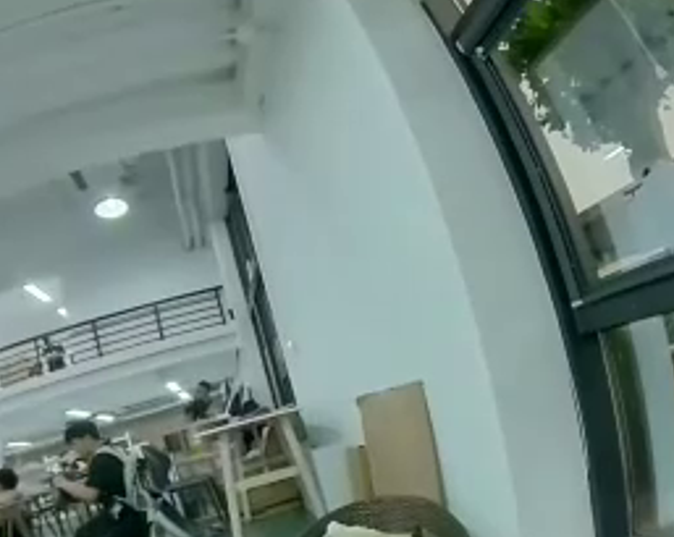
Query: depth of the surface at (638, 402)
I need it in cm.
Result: 91.5 centimeters
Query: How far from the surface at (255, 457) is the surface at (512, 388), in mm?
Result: 1664 millimeters
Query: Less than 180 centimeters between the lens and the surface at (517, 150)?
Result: Yes
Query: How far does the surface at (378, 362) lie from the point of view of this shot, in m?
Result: 1.441 meters
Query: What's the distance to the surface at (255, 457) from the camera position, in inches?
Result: 79.7 inches
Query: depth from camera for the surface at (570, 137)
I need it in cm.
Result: 96.7 centimeters
